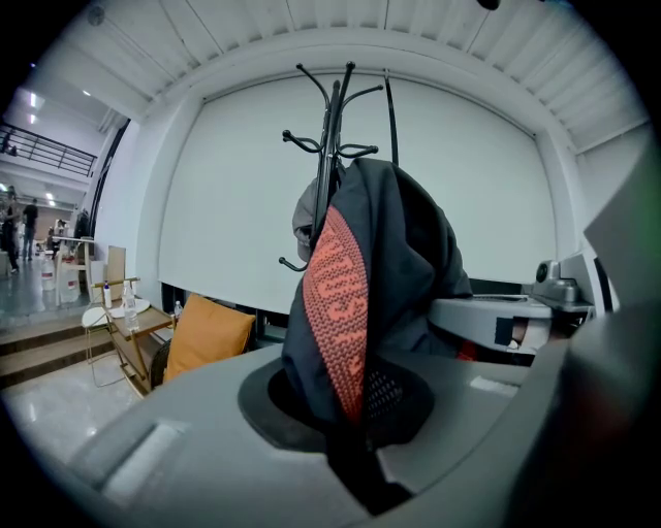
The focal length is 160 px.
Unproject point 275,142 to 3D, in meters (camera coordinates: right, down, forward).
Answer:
(-0.346, -0.758, 0.819)

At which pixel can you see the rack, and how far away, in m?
(331, 134), 0.370 m

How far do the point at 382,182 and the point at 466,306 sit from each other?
0.11 m

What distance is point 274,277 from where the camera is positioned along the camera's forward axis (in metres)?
0.80

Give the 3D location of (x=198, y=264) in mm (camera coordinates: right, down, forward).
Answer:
(-870, 20, 858)

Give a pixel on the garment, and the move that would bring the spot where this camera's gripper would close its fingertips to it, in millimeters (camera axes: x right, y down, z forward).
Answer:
(392, 258), offset (33, -55, -14)

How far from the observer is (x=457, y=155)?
2.336 ft

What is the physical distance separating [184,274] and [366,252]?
1324 mm

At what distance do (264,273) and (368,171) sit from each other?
2.673 feet

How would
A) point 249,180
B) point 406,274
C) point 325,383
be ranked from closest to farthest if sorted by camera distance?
point 325,383 → point 406,274 → point 249,180

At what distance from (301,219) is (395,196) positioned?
1.223 feet

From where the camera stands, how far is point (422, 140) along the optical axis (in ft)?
2.41

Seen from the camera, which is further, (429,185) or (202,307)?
(429,185)

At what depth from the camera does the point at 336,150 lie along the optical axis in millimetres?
379

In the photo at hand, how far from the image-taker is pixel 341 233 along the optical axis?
0.272ft

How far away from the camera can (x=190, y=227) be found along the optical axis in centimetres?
87.2

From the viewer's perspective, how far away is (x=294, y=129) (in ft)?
2.65

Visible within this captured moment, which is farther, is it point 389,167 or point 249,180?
point 249,180

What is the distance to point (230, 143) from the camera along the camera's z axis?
0.85m

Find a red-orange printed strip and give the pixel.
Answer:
(336,299)
